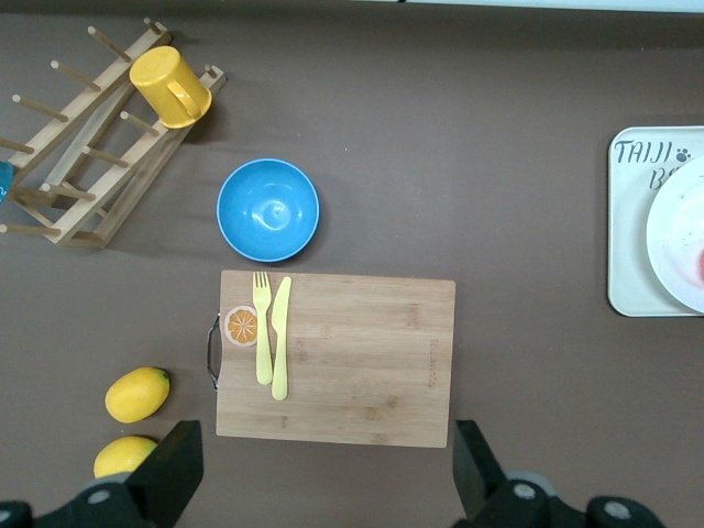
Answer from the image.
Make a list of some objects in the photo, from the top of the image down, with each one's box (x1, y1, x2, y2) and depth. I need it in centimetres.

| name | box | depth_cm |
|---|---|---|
| wooden mug rack | [0, 19, 227, 249] | 51.7 |
| yellow mug | [130, 46, 212, 129] | 48.6 |
| white tray | [608, 127, 704, 317] | 59.1 |
| white plate | [647, 157, 704, 312] | 59.2 |
| blue bowl | [217, 158, 319, 262] | 58.9 |
| blue mug | [0, 162, 14, 204] | 49.6 |
| wooden cutting board | [217, 271, 455, 448] | 59.3 |
| yellow fork | [253, 272, 273, 385] | 59.0 |
| yellow knife | [272, 276, 292, 400] | 59.0 |
| orange slice | [224, 306, 257, 348] | 59.2 |
| yellow lemon | [105, 367, 169, 424] | 56.1 |
| yellow lemon | [94, 436, 157, 479] | 56.5 |

